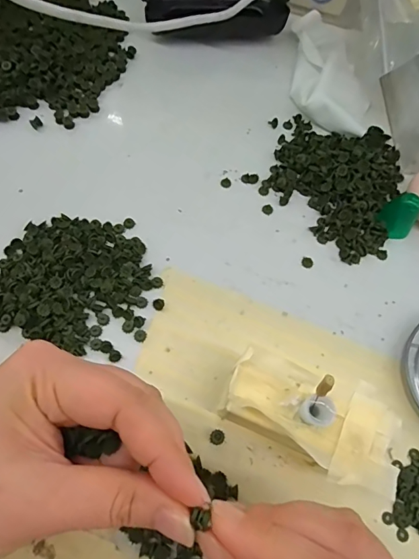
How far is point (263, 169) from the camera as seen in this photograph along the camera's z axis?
0.304 m

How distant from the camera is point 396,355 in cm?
26.1

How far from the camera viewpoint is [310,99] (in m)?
0.306

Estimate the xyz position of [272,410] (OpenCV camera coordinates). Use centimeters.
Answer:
(3.0, 6.4, 21.3)

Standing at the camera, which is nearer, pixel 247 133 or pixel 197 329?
pixel 197 329

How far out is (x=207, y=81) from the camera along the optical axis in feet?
1.101

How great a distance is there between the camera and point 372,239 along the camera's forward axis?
0.285 metres

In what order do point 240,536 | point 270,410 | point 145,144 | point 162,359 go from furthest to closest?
point 145,144
point 162,359
point 270,410
point 240,536

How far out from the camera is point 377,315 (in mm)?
270

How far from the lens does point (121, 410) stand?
15.4 cm

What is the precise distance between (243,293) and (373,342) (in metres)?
0.083

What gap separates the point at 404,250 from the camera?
290 mm

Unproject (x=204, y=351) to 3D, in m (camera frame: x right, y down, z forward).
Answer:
(-0.003, 0.042, 0.253)

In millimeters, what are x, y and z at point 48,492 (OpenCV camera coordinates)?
(-55, 72, 147)

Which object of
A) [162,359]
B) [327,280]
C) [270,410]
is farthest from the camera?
[327,280]

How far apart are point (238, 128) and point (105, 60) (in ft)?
0.375

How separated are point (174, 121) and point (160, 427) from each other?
0.235 metres

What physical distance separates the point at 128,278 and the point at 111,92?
0.501ft

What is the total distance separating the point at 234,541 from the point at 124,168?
233mm

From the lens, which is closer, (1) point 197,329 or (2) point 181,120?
(1) point 197,329

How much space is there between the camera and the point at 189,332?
257 mm

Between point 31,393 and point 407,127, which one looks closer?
point 31,393

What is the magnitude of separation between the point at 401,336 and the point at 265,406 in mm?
106
